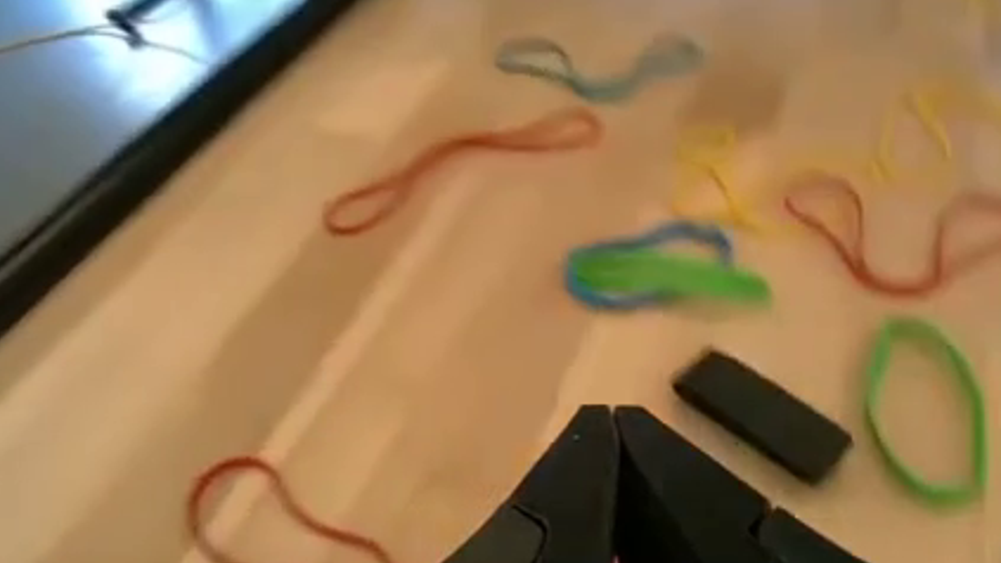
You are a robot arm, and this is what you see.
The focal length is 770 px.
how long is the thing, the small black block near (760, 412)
About 57 millimetres, I think.
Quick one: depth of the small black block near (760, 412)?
The camera is 252 millimetres from the small black block near (760, 412).
